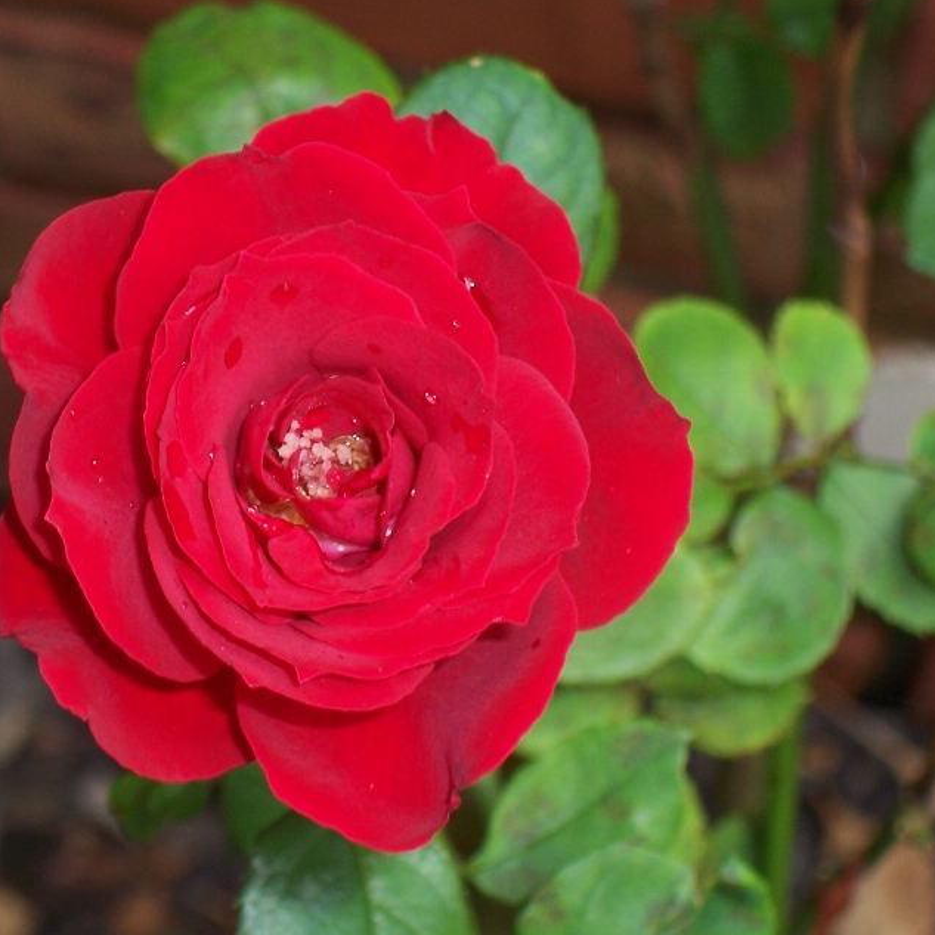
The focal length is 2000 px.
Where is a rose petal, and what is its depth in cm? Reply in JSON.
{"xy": [61, 333], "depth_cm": 24.0}
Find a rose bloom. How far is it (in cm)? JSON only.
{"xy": [327, 467], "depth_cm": 24.8}
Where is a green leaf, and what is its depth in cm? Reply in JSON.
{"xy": [245, 74], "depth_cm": 32.7}
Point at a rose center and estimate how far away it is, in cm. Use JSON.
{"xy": [322, 460], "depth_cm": 24.9}
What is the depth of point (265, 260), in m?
0.23
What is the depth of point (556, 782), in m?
0.31
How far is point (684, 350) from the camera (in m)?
0.34
